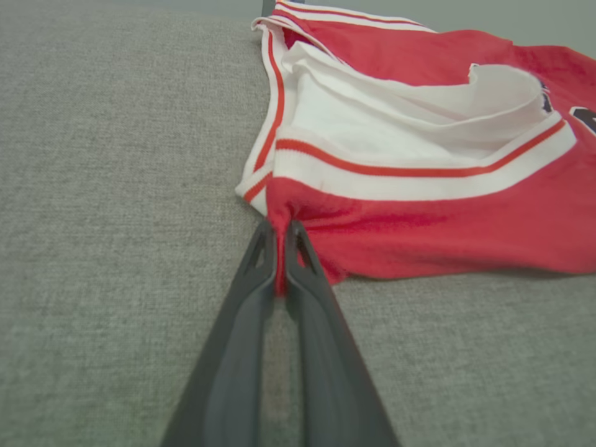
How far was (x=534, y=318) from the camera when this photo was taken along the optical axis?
0.376ft

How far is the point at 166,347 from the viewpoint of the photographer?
0.08 m

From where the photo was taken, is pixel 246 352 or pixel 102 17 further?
pixel 102 17

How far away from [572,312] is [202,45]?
231 mm

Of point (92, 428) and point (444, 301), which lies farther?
point (444, 301)

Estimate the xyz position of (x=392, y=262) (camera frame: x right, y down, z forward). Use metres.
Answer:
(0.034, 0.014, 0.113)

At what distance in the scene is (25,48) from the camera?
148mm

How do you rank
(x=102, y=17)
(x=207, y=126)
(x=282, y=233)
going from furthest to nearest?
(x=102, y=17) → (x=207, y=126) → (x=282, y=233)

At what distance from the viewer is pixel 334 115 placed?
0.14 m

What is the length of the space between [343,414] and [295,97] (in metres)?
0.15

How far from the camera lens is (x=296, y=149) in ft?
0.35

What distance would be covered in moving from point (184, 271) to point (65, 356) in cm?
3.8

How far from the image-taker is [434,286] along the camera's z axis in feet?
0.37

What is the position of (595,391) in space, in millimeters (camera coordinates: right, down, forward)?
(98, 56, 105)

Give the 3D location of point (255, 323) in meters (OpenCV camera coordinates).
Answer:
(-0.009, 0.022, 0.067)

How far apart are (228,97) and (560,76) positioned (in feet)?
0.96

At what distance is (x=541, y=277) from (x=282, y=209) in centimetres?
10.8

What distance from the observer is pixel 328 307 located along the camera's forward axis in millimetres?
73

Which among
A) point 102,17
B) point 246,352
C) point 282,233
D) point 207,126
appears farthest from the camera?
point 102,17

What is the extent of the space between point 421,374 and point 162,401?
7.4 cm

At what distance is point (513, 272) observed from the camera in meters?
0.12

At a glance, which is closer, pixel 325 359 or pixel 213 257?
pixel 325 359

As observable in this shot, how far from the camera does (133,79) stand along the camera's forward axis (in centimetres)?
14.7
